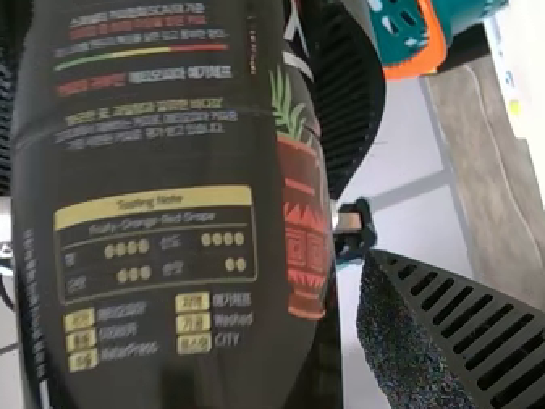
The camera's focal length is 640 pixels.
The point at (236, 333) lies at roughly 10 cm from the camera.
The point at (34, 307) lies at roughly 10 cm from the camera.
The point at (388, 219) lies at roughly 279 cm from the camera.
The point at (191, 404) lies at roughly 10 cm from the camera.
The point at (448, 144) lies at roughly 272 cm from the camera.
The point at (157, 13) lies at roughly 12 cm from the camera.
